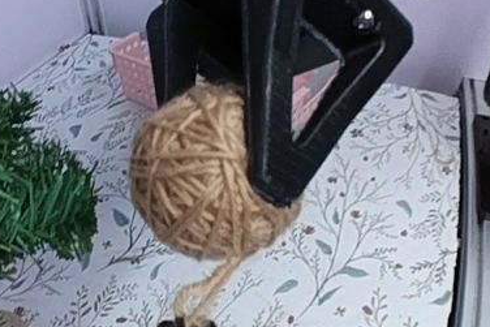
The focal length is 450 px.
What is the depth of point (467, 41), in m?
0.599
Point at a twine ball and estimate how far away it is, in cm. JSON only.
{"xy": [193, 193], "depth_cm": 11.3}
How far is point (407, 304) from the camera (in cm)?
34.4
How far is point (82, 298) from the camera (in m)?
0.388
